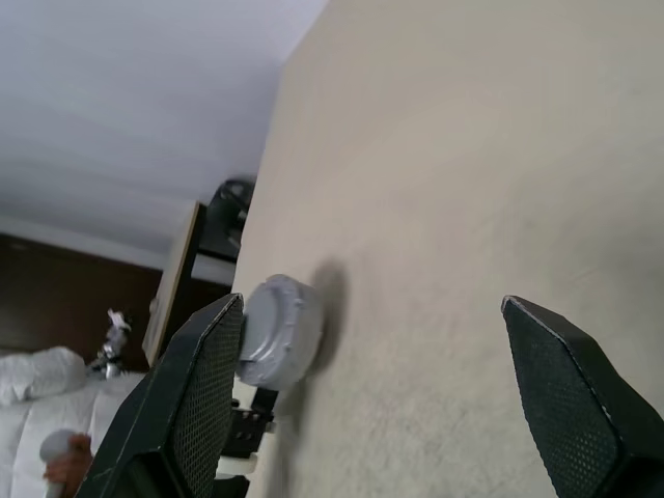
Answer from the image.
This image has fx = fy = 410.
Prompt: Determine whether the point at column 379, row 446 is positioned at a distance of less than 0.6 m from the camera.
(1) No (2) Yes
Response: (2)

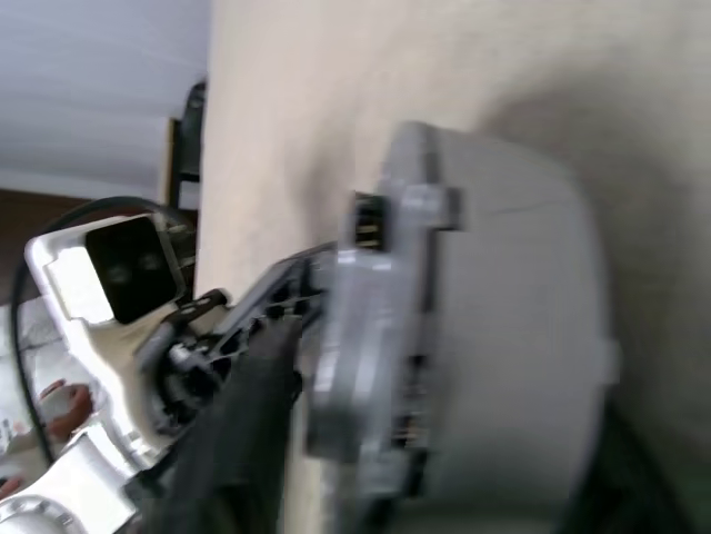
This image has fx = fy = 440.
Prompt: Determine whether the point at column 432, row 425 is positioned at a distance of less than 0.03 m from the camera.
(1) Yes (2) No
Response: (2)

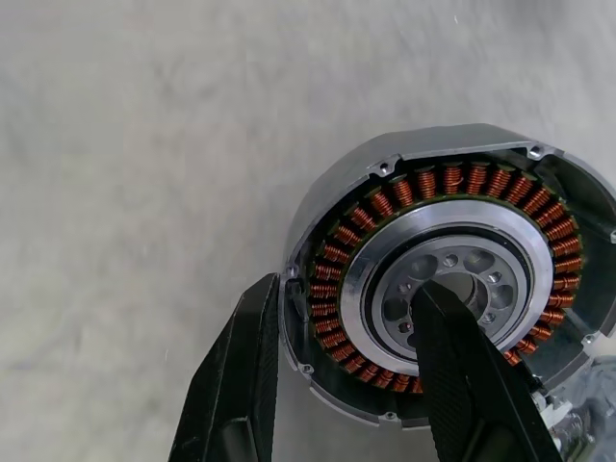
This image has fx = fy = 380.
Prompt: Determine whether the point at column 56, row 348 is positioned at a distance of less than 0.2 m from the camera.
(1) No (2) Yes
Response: (2)

